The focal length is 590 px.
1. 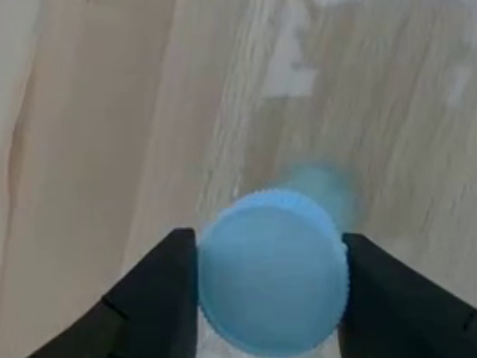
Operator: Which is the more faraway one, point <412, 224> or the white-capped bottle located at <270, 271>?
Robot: Point <412, 224>.
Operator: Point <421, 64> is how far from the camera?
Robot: About 0.140 meters.
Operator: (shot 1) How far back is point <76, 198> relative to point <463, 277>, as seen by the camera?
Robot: About 0.063 meters.
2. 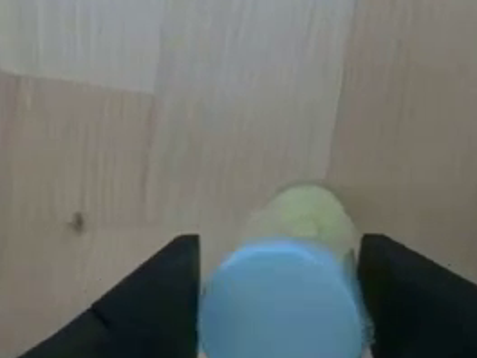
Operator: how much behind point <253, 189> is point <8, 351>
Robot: About 0.024 meters.
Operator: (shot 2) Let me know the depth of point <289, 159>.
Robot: About 0.148 meters.
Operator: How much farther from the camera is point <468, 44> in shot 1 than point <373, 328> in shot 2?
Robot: 0.043 meters.
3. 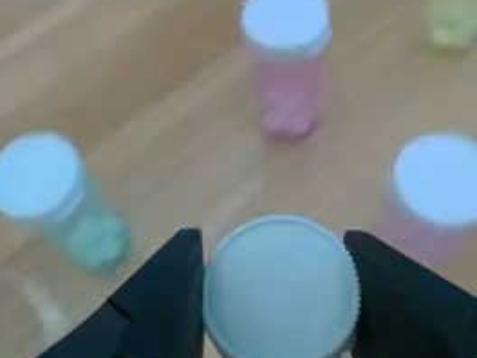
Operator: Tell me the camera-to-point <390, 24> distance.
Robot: About 0.250 meters.
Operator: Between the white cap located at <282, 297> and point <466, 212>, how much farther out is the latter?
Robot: About 0.055 meters.
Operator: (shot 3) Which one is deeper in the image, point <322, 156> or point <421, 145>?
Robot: Point <322, 156>.
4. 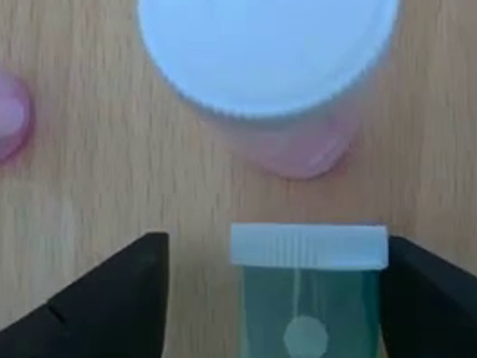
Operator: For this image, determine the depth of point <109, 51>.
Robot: About 0.125 meters.
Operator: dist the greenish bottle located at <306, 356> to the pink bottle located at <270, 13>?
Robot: About 0.058 meters.
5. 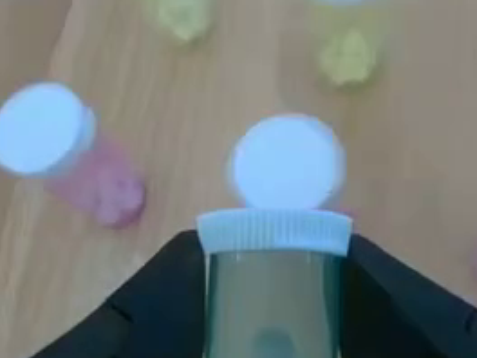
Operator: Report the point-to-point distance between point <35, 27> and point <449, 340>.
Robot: About 0.287 meters.
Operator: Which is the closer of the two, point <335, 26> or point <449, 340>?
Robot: Point <449, 340>.
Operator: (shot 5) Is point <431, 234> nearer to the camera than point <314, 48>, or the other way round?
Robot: Point <431, 234>.
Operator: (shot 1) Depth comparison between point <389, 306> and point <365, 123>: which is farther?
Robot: Point <365, 123>.
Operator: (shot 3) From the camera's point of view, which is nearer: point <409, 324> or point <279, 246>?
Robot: Point <409, 324>.
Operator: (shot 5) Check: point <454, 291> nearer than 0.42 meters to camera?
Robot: Yes.
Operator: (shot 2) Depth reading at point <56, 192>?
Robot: About 0.162 meters.
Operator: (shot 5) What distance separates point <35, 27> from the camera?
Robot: About 0.303 meters.
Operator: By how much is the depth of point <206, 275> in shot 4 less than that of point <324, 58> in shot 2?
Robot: 0.026 meters.
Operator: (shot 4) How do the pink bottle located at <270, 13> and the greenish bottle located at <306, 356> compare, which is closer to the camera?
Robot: The pink bottle.
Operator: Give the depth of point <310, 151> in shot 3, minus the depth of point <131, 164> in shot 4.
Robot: 0.107 meters.
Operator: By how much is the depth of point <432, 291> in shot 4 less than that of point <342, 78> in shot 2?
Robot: 0.059 meters.
